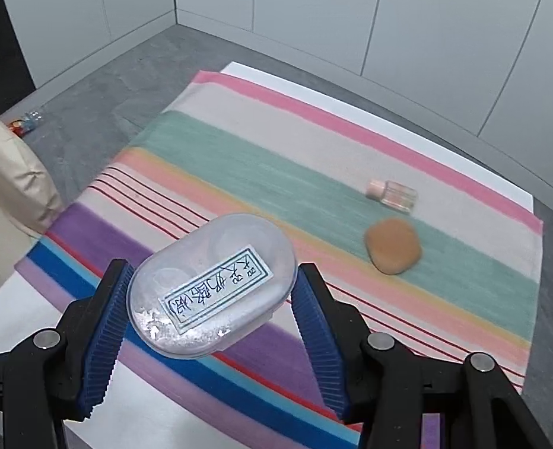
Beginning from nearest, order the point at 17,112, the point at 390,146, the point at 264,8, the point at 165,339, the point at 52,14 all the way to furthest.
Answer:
1. the point at 165,339
2. the point at 390,146
3. the point at 52,14
4. the point at 17,112
5. the point at 264,8

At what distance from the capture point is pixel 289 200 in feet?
1.380

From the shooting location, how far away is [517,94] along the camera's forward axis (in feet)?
2.959

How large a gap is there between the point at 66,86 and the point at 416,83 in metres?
1.279

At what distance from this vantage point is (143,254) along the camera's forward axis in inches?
14.31

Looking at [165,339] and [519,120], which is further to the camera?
[519,120]

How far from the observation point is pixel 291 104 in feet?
1.676

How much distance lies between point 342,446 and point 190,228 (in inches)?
10.74

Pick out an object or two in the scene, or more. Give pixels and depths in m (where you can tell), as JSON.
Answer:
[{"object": "cloth", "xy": [267, 152], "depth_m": 0.458}, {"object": "white table", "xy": [148, 395], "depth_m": 0.290}, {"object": "tan sponge", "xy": [392, 247], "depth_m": 0.387}, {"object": "clear oval plastic case", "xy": [214, 285]}, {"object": "small pink-capped bottle", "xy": [395, 194], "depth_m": 0.419}]

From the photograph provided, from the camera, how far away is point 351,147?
18.76 inches

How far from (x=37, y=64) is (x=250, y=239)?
1.301 metres

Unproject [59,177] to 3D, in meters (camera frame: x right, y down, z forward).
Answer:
(-0.641, -0.130, 0.944)

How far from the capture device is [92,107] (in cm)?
111.6

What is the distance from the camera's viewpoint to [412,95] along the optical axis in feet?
3.752

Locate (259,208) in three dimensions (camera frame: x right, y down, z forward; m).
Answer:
(-0.019, -0.018, 0.410)

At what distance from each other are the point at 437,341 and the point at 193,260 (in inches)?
12.87

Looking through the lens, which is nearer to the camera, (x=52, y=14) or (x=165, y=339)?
(x=165, y=339)

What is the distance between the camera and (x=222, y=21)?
4.371 feet
